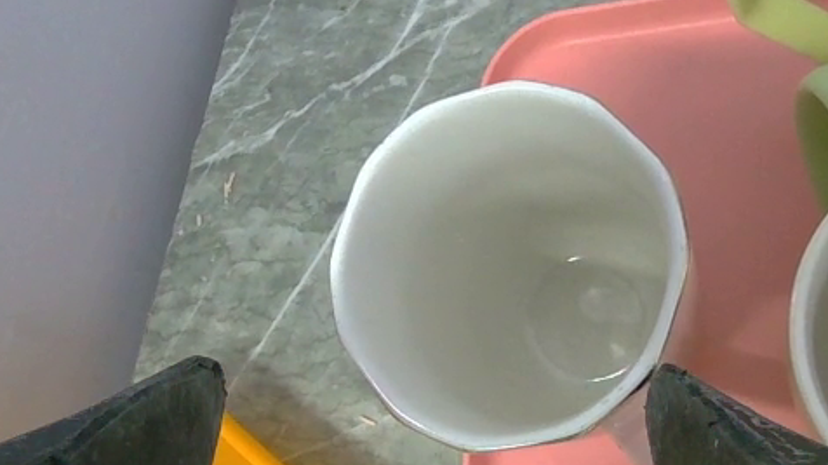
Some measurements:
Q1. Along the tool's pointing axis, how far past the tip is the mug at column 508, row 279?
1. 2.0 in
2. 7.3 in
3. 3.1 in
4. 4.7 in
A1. 3. 3.1 in

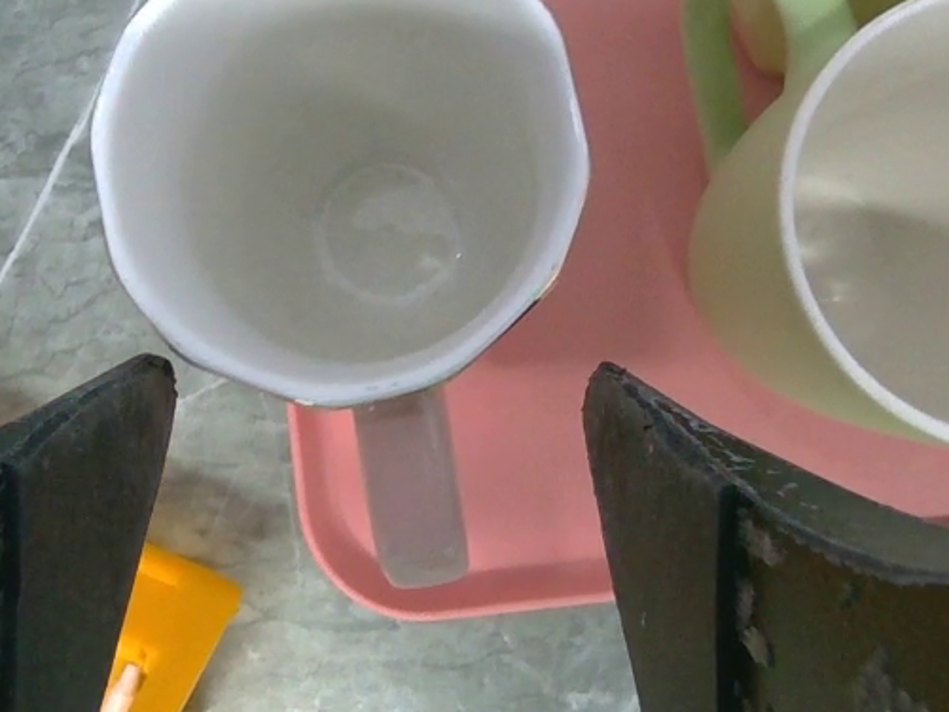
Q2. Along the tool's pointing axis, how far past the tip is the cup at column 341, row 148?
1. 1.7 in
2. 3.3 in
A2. 2. 3.3 in

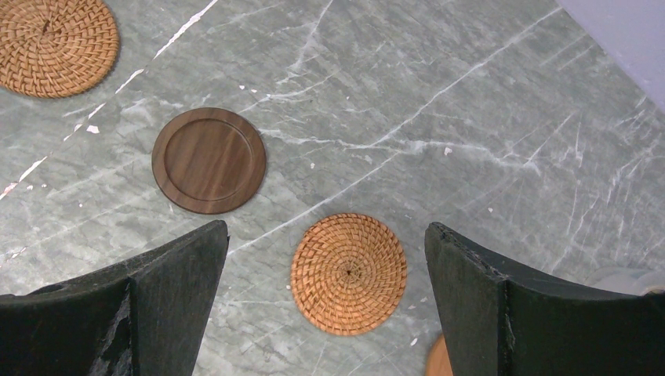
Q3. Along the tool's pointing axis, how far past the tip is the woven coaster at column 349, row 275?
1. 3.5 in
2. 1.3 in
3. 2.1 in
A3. 3. 2.1 in

